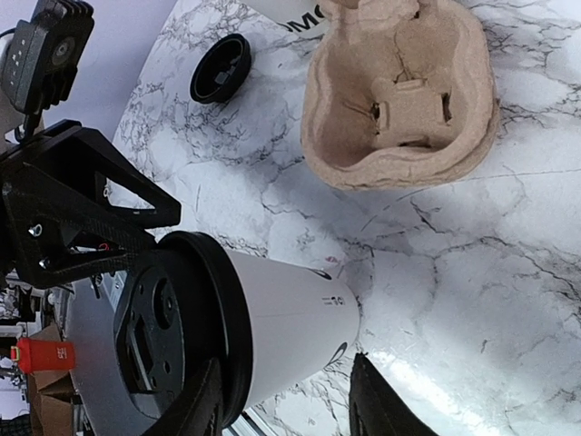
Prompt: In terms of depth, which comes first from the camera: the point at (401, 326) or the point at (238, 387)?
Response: The point at (238, 387)

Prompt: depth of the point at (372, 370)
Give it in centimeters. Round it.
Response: 8 cm

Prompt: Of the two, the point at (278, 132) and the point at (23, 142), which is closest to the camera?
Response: The point at (23, 142)

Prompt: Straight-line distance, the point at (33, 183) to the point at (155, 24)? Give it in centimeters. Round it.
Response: 64 cm

